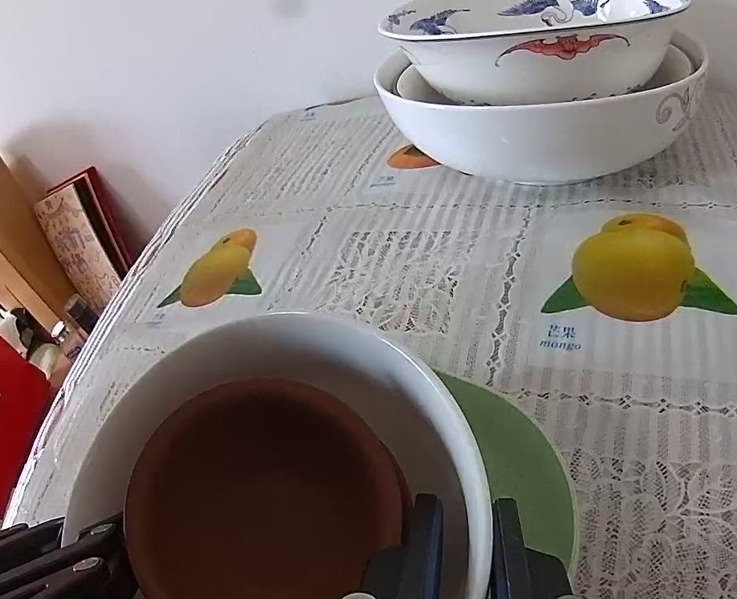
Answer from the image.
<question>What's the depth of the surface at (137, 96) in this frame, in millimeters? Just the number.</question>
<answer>515</answer>
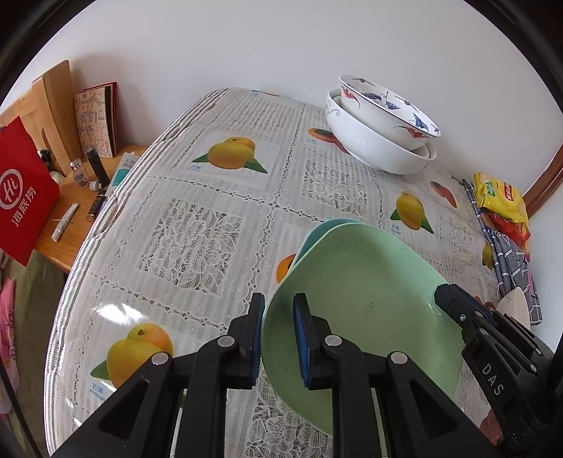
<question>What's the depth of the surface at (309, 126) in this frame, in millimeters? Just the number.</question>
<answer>315</answer>
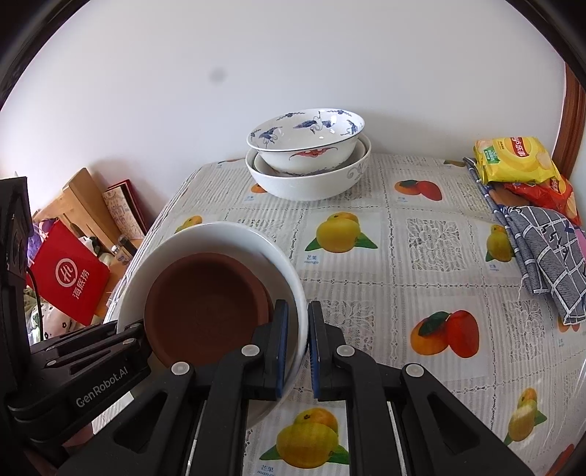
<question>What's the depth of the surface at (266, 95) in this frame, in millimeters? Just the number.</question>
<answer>364</answer>
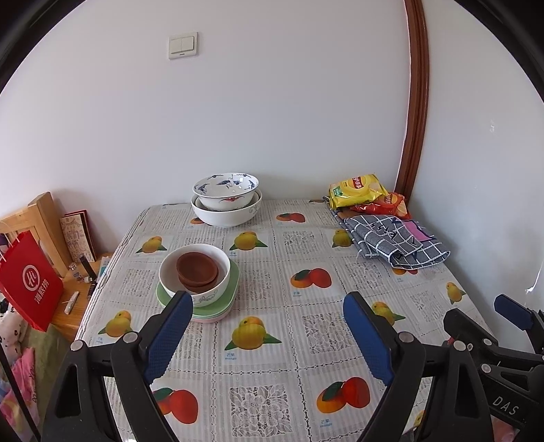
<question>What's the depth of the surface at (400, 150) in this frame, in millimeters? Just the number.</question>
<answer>704</answer>
